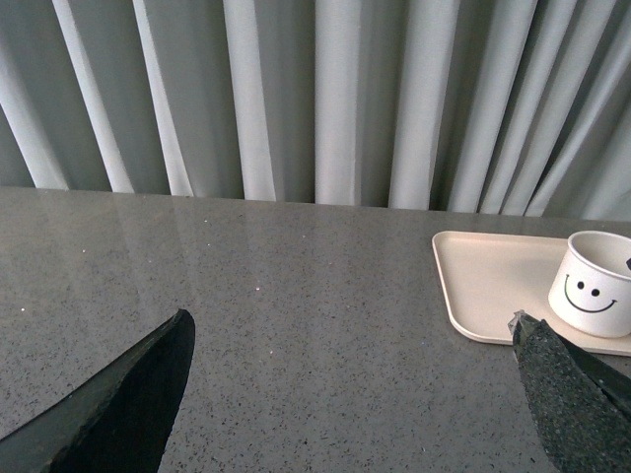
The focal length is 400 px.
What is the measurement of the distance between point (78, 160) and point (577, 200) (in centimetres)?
90.3

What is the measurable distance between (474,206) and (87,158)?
71.4cm

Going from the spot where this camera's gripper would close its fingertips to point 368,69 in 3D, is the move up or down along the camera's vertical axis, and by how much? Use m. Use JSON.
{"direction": "up", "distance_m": 0.279}

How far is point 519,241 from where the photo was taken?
23.07 inches

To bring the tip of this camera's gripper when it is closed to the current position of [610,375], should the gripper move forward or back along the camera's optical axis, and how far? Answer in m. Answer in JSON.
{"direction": "back", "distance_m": 0.027}

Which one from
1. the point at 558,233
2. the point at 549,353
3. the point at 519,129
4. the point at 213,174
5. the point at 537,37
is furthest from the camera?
the point at 213,174

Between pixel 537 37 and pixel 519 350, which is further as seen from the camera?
pixel 537 37

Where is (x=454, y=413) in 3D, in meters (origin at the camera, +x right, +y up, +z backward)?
(0.122, -0.149, -0.342)

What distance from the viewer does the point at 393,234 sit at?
0.610 metres

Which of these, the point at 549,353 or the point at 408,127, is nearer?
the point at 549,353

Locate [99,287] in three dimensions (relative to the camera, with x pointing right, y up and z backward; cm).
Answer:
(-27.0, -5.6, -49.0)

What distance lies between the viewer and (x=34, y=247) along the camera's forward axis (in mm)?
569

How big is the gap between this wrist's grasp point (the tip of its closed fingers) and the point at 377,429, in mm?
268

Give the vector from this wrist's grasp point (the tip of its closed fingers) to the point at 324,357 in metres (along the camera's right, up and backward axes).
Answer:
(0.001, -0.094, -0.294)

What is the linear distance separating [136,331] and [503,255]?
488mm

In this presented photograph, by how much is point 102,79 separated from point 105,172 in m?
0.200

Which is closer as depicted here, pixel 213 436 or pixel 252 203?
pixel 213 436

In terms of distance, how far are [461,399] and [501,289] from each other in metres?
0.191

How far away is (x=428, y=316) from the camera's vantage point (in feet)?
1.468

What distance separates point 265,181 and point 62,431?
0.640 meters

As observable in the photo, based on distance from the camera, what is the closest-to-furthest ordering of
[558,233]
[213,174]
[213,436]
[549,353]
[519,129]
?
[549,353]
[213,436]
[519,129]
[558,233]
[213,174]

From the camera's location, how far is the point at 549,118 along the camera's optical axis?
564 millimetres

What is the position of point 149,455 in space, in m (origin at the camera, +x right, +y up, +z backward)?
(-0.034, -0.044, -0.080)

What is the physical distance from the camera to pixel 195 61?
60.0cm

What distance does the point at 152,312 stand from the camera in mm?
450

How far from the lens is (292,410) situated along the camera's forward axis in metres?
0.343

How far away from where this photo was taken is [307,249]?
568 mm
